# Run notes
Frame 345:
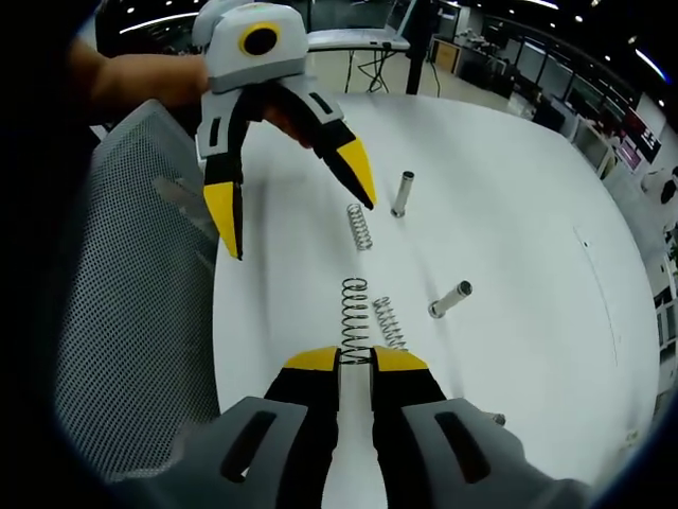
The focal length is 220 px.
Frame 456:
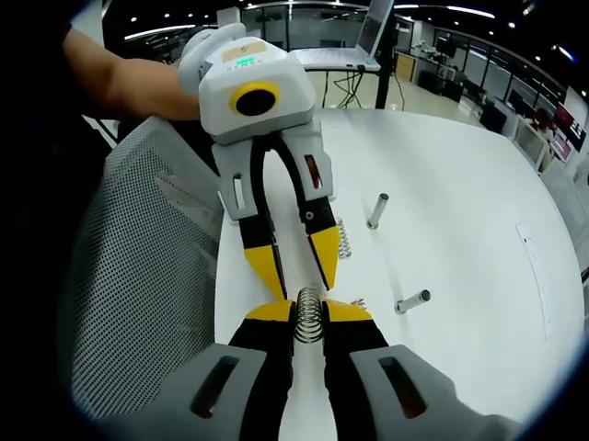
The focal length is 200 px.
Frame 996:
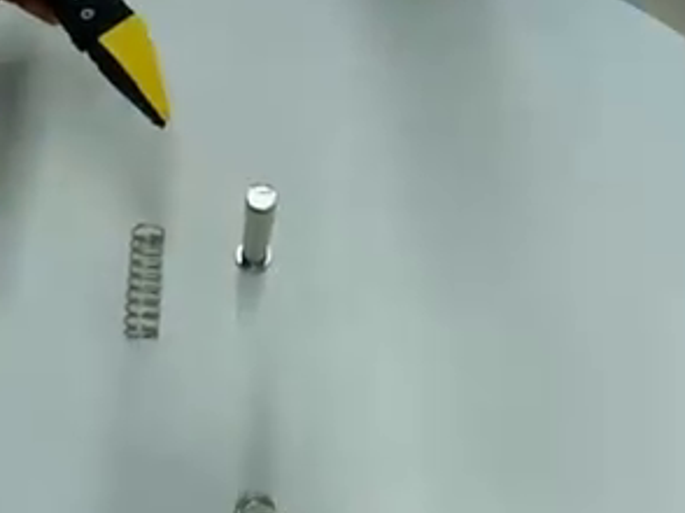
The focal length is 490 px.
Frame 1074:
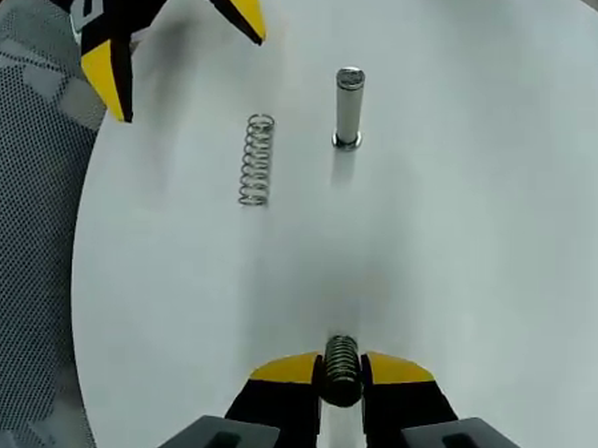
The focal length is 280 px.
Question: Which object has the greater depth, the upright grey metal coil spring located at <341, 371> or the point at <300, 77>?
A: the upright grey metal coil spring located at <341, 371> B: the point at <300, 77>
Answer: B

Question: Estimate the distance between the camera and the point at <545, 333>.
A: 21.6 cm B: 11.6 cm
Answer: B

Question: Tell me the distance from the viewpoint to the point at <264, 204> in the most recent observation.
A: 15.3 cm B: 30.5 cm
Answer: A

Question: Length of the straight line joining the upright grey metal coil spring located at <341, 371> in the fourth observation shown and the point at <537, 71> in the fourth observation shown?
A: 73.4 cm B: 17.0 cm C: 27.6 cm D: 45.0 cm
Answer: C

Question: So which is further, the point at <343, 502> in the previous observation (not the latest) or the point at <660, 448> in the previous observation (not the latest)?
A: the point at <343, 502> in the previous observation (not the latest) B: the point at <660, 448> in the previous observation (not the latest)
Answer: B

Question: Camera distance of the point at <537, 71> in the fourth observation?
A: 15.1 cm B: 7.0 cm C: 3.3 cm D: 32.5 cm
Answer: A

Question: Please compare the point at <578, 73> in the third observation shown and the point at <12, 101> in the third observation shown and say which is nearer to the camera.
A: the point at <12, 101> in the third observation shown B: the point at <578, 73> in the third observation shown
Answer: A

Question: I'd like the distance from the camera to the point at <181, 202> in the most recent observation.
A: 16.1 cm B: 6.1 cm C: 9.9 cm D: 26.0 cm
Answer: A

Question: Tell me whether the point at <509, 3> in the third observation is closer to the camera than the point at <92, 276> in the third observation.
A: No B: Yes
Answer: A

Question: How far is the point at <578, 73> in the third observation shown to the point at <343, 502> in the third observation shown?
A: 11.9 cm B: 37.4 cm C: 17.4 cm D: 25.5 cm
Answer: B

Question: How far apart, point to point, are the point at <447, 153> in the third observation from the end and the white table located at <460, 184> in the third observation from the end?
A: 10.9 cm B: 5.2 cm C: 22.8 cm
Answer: A

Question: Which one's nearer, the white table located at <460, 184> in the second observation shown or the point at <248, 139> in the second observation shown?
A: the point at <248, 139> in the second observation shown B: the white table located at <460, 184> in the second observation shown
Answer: A

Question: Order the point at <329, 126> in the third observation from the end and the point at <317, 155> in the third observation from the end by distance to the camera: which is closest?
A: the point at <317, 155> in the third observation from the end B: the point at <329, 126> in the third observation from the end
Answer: A

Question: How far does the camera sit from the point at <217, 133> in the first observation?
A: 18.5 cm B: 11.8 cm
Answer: B

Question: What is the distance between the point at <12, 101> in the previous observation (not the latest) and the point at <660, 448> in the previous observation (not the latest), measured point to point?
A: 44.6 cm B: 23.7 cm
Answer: A

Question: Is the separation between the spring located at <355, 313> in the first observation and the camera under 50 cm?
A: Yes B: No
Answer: A

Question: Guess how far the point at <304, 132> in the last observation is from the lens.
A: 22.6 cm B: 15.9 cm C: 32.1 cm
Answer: B

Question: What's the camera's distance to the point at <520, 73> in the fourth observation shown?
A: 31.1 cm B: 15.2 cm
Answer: B

